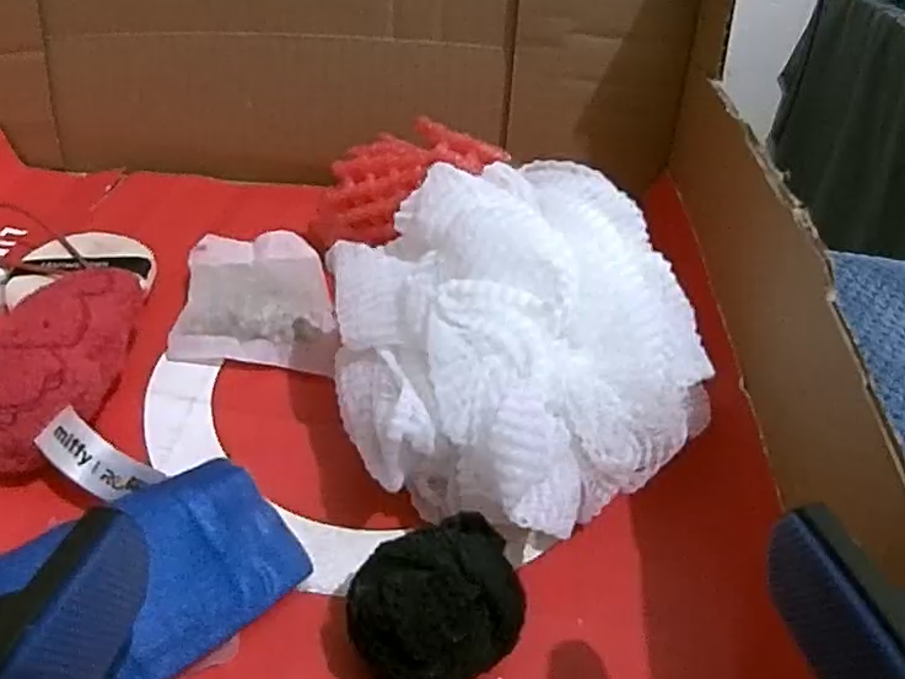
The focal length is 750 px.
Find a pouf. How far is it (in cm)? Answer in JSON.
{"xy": [512, 330], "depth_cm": 15.5}
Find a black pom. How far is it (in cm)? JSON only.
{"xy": [435, 604], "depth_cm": 13.1}
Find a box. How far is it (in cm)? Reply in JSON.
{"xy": [809, 295], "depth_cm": 15.2}
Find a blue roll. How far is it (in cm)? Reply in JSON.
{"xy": [209, 556], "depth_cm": 14.9}
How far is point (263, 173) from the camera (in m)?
0.319
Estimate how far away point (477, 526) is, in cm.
14.9
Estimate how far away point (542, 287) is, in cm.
15.8
